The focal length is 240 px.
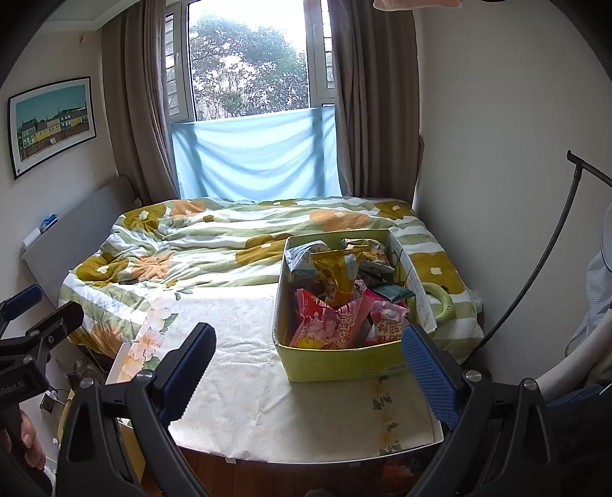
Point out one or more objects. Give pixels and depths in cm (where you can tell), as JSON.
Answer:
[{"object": "white floral cloth", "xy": [249, 344], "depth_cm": 46.0}, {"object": "green ring", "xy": [440, 302]}, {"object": "dark stand", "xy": [541, 264]}, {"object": "green cardboard box", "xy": [344, 363], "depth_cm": 32.7}]

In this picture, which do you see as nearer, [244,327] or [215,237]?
[244,327]

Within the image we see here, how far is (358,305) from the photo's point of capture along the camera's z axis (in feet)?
1.169

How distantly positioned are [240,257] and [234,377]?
68.9 cm

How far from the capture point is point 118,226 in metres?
1.050

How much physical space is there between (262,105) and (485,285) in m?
1.705

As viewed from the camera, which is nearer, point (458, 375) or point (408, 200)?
point (458, 375)

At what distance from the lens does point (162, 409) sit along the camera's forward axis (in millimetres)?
59

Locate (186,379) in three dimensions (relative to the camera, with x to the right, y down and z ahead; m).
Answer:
(-0.050, 0.050, 0.080)

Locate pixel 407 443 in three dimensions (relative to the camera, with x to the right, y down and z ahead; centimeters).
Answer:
(16.0, 29.0, 26.0)

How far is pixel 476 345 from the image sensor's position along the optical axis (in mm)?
608

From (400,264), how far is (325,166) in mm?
1336

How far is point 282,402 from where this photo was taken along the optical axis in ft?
1.166

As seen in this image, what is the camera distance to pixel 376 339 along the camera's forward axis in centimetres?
35.8

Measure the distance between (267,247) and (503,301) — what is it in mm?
1034

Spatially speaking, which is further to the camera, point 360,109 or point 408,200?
point 408,200

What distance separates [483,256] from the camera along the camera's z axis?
0.791 metres

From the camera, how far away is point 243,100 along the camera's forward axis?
1.323 m
